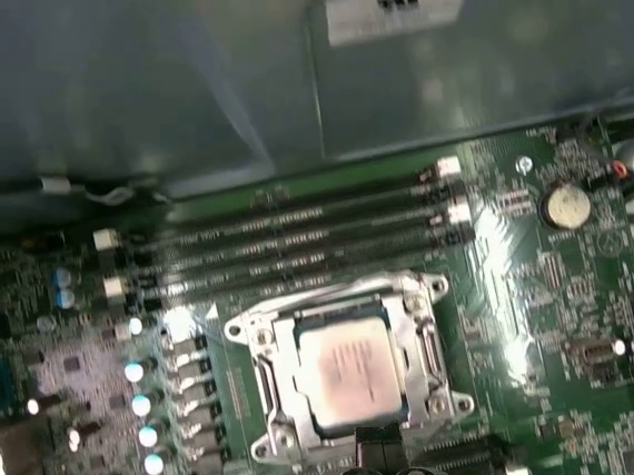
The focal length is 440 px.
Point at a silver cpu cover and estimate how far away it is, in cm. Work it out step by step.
Location: (347, 355)
Edges: (259, 387), (441, 347)
Span in pixels = √((441 - 259)² + (387 - 347)²) = 186 px
Physical span ≈ 8.3 cm
Depth = focal length × physical span / span in pixels = 440 × 8.3 / 186 = 19.6 cm
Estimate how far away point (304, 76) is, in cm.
11.4
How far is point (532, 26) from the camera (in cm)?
11.4
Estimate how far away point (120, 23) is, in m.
0.082
